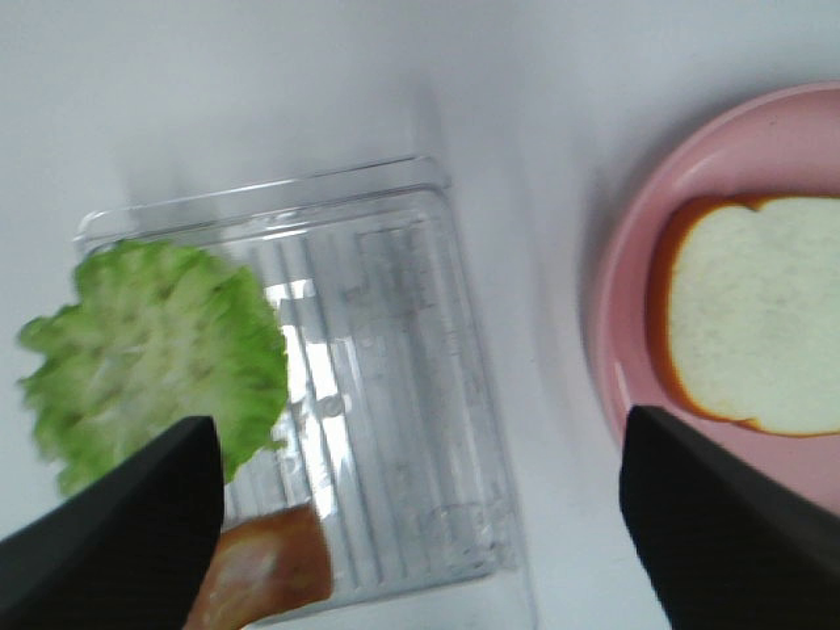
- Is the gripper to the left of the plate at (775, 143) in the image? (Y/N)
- Y.
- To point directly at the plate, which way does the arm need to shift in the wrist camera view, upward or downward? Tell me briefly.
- I'd say up.
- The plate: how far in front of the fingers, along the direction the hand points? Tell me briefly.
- It's 17.8 centimeters.
